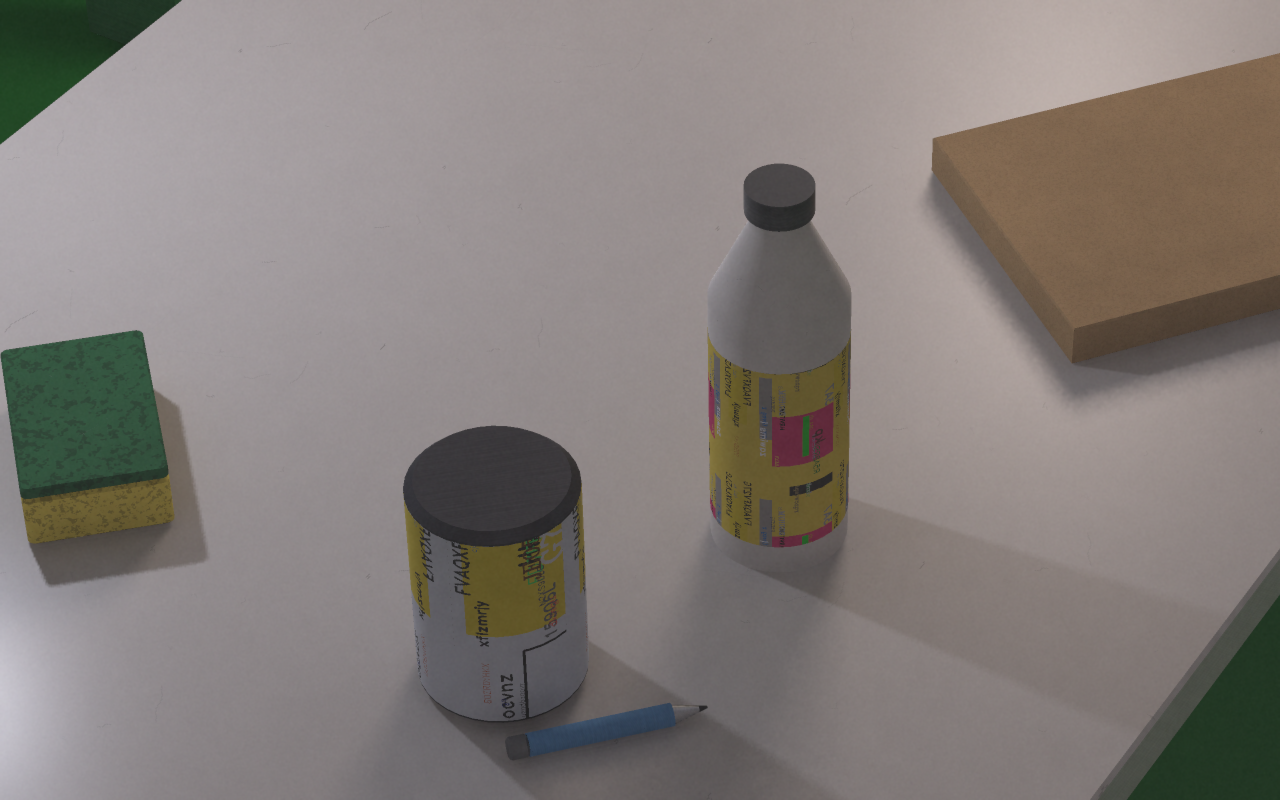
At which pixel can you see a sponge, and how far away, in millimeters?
(86,437), 1757 millimeters

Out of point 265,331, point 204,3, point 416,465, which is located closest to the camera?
point 416,465

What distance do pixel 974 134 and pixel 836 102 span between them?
0.091 metres

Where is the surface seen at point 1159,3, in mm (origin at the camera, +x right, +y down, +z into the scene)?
(274, -209, 2058)

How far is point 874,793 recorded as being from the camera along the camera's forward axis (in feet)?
5.330

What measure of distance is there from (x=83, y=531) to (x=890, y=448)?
0.369 meters

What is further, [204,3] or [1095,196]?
[204,3]

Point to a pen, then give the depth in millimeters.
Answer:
(598, 730), 1644 millimeters

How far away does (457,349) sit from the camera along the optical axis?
185.2 centimetres

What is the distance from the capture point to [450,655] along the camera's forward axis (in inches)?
64.48

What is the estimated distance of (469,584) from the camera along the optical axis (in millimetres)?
1605

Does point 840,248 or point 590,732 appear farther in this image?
point 840,248

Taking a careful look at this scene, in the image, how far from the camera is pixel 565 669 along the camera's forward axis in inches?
65.06

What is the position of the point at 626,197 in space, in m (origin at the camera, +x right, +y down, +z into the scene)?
(-0.007, -0.101, 1.940)

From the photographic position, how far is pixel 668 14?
6.760ft

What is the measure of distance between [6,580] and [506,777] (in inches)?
10.19

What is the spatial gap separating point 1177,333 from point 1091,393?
0.060m

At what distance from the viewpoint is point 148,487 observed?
68.68 inches

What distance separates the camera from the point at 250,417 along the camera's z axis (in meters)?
1.818
